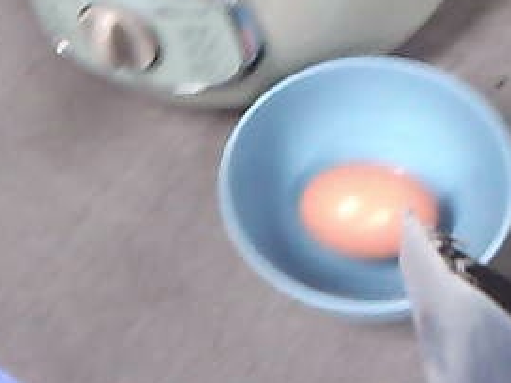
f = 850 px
Query: Seen from the camera, does reaching the knob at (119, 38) from its right put the hand between the egg at (353, 204) and the knob?
Result: yes
Query: Hauling the knob over to the egg at (353, 204), which side of the knob is the leading side, right or left?
Result: right
Query: If the picture loses rows of pixels from its bottom, does the knob outlast the egg at (353, 204)?
Result: yes
Query: If this photo were flipped upside down, would the knob appear below the egg at (353, 204)?
Result: yes
